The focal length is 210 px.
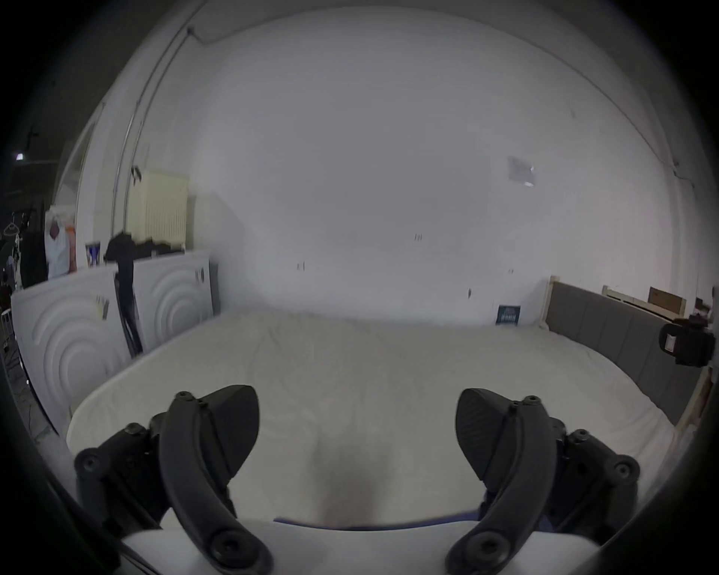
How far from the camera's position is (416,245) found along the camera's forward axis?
1116 millimetres

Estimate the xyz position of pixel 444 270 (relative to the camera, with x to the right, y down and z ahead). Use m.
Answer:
(0.474, -0.100, 1.131)

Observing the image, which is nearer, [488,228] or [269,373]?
[269,373]

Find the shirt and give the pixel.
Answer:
(389, 526)

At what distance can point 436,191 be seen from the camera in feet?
3.439

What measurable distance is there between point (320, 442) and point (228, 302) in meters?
1.237

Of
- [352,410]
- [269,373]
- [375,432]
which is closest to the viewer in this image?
[375,432]

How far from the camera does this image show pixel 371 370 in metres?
0.665

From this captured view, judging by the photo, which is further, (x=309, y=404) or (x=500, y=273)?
(x=500, y=273)

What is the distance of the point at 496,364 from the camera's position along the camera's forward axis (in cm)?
68.1

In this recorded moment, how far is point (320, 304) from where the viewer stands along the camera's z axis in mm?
1217

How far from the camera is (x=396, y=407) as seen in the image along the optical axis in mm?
494

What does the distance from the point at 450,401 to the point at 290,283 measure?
1.024 metres

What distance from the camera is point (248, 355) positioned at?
66.9 cm

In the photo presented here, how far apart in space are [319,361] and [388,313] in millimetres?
594

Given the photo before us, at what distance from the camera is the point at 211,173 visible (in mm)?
1119

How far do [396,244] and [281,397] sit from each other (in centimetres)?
91.7

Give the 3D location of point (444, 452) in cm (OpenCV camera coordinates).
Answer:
(18.1, 34.9, 34.3)
